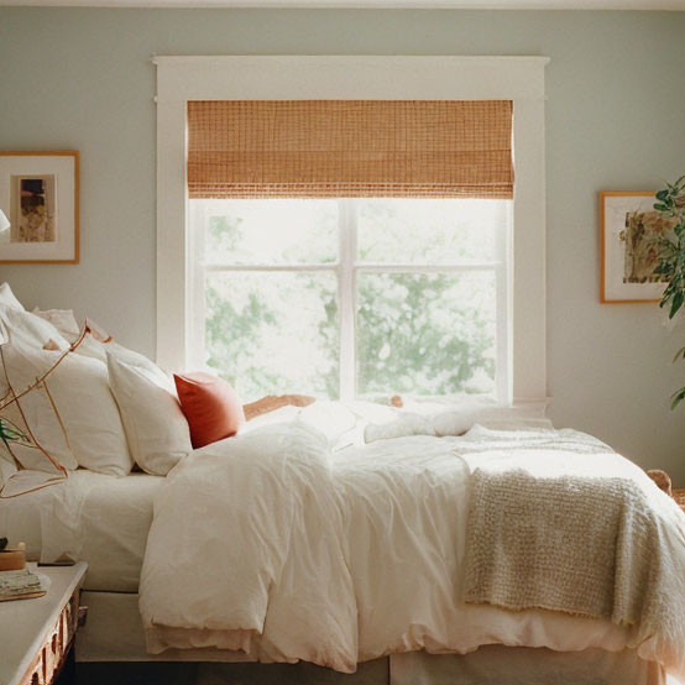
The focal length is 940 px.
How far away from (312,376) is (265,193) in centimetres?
92

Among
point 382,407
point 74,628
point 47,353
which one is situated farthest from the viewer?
point 382,407

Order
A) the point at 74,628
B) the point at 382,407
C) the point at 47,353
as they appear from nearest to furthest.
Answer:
the point at 74,628 → the point at 47,353 → the point at 382,407

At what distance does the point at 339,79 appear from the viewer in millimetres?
4504

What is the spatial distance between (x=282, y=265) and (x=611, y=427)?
71.2 inches

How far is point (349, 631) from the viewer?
2.72 metres

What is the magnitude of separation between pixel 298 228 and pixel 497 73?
4.02 ft

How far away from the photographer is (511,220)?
4.61 metres

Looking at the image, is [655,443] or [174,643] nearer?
[174,643]

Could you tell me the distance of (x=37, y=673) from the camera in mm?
2158

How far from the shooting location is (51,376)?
301 centimetres

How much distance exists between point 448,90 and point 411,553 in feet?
8.33

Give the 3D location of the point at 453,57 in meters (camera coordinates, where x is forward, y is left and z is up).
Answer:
(4.52, -0.53, 1.38)

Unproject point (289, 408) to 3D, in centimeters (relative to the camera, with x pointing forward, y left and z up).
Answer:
(418, 23, -29)

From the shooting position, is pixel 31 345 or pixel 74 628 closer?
pixel 74 628

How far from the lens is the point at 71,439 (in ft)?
9.96

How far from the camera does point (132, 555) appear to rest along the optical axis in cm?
281

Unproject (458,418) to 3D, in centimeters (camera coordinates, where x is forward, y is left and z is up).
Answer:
(390, -48, -32)

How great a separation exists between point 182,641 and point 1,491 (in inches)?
28.1

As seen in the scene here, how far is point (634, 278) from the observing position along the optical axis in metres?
4.59

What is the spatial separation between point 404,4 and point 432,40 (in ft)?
0.71

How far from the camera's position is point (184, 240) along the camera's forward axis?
452cm

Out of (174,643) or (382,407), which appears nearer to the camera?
(174,643)
